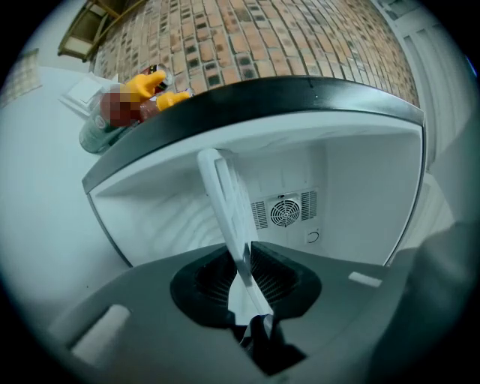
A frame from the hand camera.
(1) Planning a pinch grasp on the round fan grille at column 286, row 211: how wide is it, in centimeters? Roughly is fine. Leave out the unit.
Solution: 8
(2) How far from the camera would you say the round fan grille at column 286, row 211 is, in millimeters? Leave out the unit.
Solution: 295
